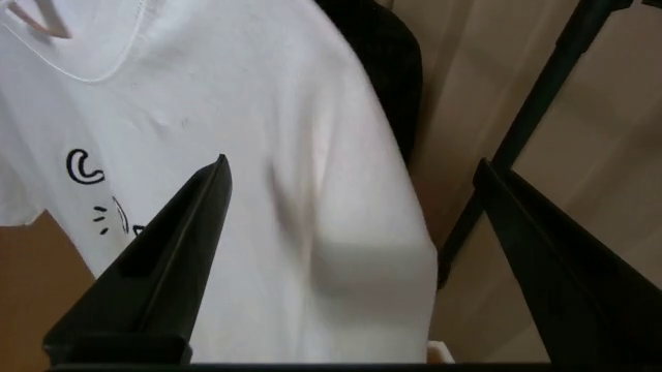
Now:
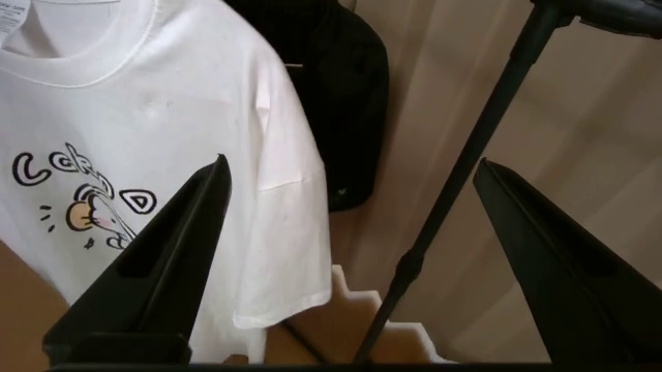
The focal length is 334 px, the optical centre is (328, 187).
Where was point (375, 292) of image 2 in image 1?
hidden
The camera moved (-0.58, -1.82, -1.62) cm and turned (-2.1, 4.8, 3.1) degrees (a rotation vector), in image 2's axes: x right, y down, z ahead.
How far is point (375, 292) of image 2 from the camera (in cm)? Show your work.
Same point in image 1: hidden, so can't triangulate
Depth by eye ≈ 125.7 cm
